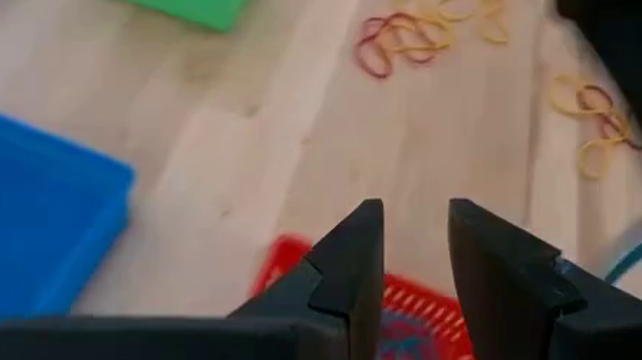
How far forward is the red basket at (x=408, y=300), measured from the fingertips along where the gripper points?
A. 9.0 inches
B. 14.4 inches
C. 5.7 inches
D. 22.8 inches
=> C
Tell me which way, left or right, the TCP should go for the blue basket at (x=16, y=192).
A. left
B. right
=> A
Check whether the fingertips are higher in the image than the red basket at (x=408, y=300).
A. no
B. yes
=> B
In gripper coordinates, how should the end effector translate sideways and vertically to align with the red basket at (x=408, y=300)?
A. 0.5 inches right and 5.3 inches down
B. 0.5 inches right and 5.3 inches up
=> A
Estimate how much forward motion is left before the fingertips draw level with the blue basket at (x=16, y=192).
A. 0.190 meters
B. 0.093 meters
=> A
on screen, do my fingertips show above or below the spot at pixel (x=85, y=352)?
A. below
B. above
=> B
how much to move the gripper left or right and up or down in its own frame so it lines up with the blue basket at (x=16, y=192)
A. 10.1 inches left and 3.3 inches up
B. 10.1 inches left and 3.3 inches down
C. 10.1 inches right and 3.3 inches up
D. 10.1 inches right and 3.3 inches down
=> B
